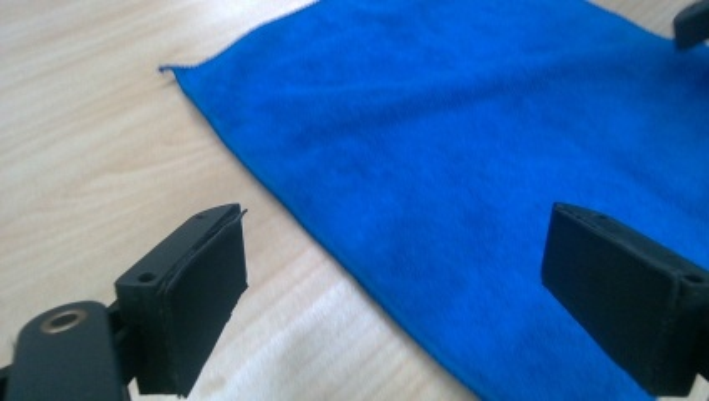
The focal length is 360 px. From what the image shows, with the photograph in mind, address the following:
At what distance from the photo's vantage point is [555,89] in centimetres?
23.2

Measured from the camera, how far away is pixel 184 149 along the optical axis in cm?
19.9

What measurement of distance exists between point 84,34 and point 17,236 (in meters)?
0.157

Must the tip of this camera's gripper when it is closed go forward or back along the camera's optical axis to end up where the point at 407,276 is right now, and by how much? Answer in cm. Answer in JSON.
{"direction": "forward", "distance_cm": 5.0}

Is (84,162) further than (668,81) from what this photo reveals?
No

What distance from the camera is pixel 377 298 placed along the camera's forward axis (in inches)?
6.22

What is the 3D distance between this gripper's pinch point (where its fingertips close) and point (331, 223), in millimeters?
66

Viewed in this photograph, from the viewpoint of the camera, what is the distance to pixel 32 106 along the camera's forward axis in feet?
0.694

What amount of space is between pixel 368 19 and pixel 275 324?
22.1 centimetres

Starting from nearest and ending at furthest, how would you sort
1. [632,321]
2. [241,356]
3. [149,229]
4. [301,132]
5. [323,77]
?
[632,321], [241,356], [149,229], [301,132], [323,77]

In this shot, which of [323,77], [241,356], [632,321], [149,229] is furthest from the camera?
[323,77]

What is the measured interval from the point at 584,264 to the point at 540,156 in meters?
0.134

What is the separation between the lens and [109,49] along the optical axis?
0.790ft

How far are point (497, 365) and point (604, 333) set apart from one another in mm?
75

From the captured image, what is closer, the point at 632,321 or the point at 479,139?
the point at 632,321

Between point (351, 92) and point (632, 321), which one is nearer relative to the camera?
point (632, 321)

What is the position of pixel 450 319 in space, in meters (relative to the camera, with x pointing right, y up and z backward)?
(0.040, -0.051, -0.154)

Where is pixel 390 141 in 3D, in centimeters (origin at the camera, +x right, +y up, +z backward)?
(2.0, 3.3, -20.3)

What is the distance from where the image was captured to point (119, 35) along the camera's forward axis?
0.814 ft

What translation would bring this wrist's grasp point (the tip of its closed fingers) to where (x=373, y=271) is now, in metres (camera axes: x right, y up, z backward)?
(-0.001, -0.025, -0.051)

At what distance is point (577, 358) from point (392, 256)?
3.38 inches

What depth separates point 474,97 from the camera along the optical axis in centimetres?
22.4

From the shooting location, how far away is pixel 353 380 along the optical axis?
142mm

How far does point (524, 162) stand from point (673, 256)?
0.137 m

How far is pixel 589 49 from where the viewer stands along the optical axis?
0.834 feet

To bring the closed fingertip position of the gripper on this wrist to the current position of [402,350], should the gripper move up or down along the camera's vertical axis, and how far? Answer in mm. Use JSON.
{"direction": "down", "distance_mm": 54}

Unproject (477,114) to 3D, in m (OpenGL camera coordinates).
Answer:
(0.073, 0.051, -0.216)
